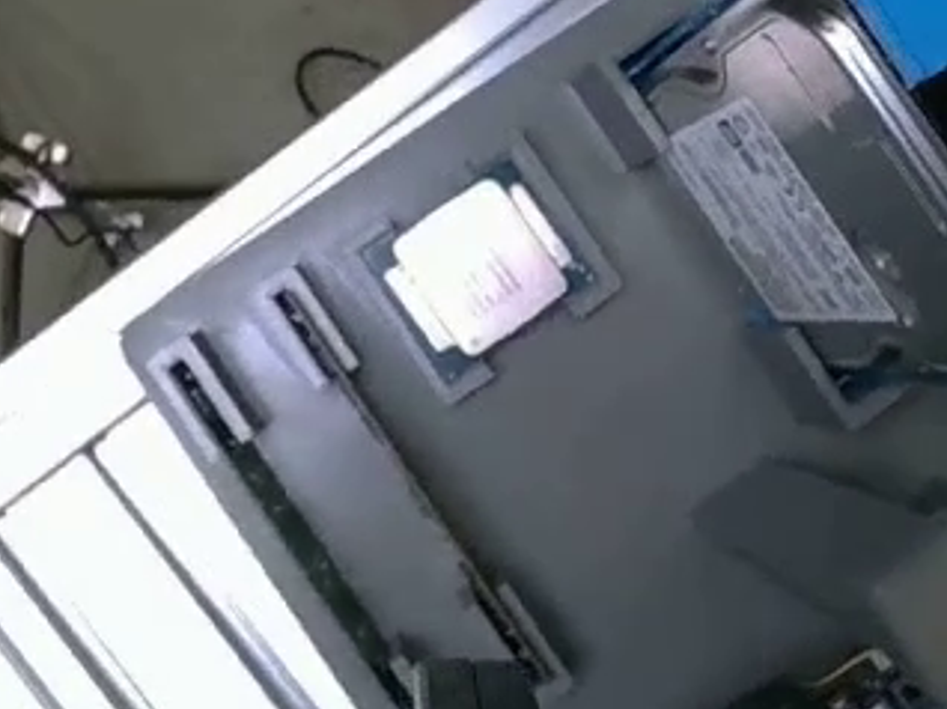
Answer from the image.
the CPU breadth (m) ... 0.051
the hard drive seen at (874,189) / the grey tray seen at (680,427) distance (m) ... 0.139
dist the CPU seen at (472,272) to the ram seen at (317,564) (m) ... 0.097
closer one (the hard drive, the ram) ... hard drive
